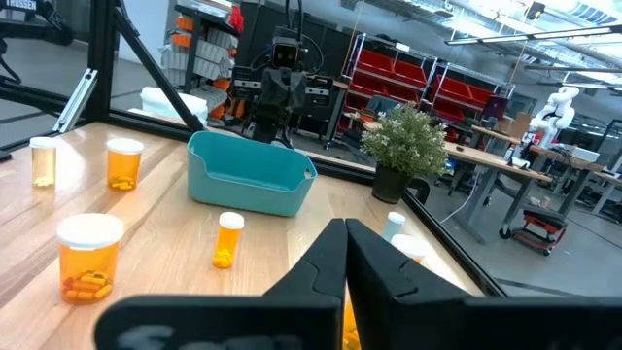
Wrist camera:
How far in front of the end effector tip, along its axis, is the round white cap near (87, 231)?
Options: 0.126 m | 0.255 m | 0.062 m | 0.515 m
0.126 m
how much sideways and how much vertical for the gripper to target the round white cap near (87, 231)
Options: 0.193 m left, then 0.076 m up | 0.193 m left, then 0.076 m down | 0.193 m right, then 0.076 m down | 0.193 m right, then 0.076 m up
0.193 m left, then 0.076 m down
